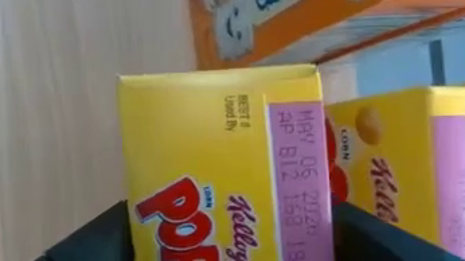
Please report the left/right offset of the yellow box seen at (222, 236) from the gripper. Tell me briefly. Approximately 0.2 inches left.
